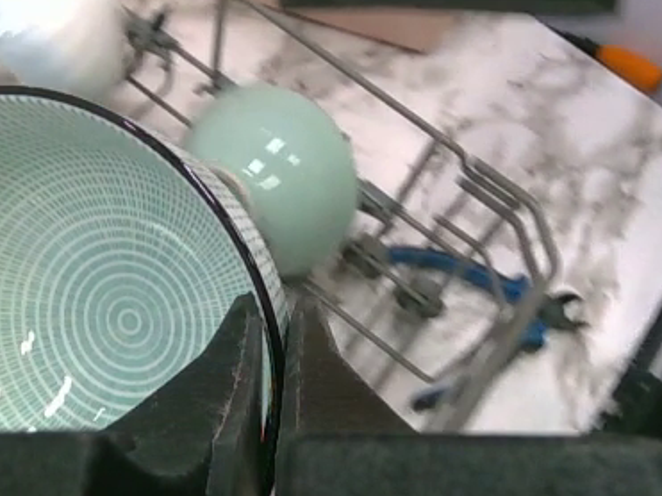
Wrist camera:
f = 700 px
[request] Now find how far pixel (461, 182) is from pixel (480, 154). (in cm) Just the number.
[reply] 19.8
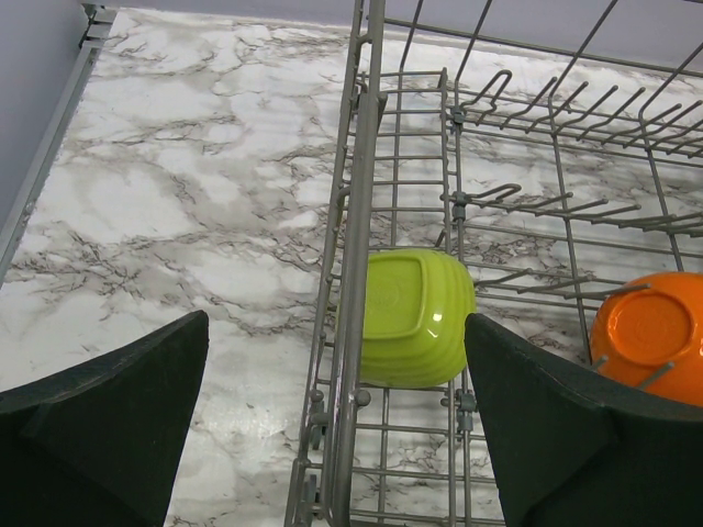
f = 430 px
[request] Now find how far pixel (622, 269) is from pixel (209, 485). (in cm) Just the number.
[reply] 43.4
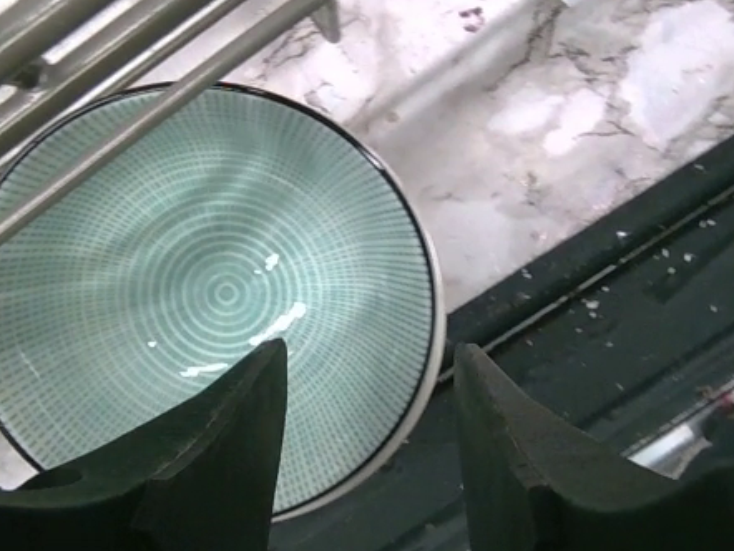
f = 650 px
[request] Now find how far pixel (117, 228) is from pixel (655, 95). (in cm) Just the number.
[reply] 18.6
